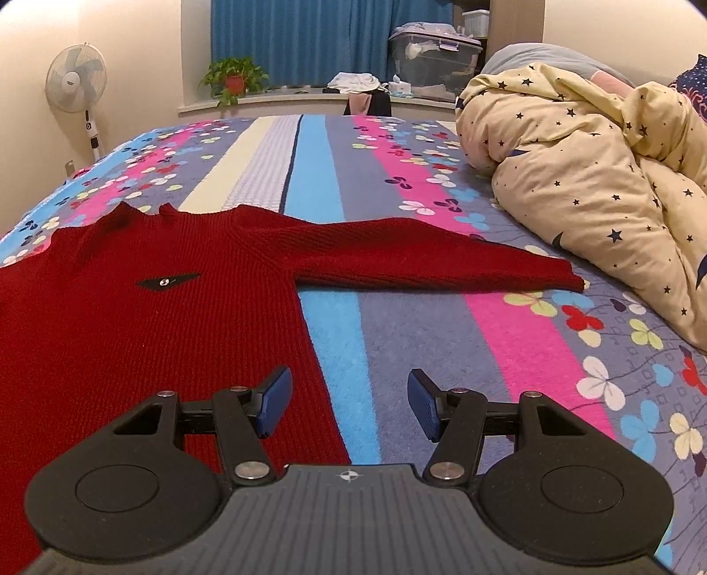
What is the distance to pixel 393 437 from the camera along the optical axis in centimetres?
23.1

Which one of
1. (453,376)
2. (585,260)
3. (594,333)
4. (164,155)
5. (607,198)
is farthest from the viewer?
(164,155)

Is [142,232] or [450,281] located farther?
[142,232]

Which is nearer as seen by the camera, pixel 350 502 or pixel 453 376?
pixel 350 502

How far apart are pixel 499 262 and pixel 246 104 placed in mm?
1859

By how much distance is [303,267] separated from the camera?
363 millimetres

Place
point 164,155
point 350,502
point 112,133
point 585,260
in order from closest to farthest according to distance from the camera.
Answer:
point 350,502
point 585,260
point 164,155
point 112,133

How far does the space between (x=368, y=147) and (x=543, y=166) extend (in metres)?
0.564

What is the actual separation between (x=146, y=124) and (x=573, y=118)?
217.4cm

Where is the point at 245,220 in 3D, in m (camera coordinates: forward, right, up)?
(0.425, -0.141, 0.102)

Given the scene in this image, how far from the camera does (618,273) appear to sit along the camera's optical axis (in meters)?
0.404

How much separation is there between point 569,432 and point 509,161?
0.599m

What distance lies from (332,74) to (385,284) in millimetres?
2361

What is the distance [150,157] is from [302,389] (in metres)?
0.991

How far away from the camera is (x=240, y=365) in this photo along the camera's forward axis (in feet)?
0.858

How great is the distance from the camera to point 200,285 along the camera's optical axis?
1.115 feet

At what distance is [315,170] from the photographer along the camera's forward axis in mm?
709

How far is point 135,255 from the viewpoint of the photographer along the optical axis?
383 mm

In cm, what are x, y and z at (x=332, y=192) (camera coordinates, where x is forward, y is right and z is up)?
(60.6, -3.1, 19.6)

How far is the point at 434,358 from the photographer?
0.295m

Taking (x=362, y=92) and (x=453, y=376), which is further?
(x=362, y=92)

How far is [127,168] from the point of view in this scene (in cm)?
78.0

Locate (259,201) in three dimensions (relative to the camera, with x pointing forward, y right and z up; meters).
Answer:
(0.561, -0.161, 0.170)
